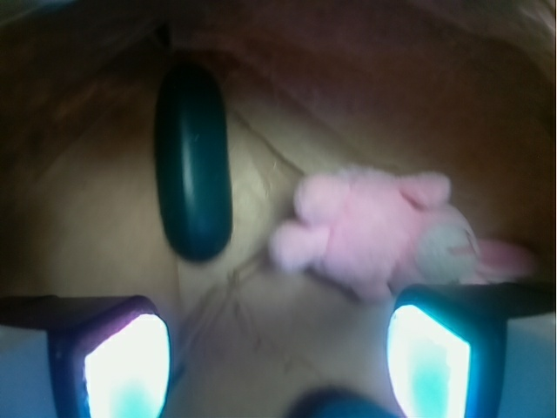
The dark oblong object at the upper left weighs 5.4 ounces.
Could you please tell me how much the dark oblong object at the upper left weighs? It weighs 5.4 ounces.
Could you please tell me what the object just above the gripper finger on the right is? A pink stuffed toy
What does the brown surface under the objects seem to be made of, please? It seems to be made of brown paper or cardboard.
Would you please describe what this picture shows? A pink plush toy and a smooth, dark green oblong object lie on a creased brown surface, with two brightly glowing gripper fingers at the bottom and part of another dark object between them.
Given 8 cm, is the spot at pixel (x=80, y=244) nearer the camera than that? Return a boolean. false
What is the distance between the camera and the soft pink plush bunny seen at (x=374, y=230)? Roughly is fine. around 9 cm
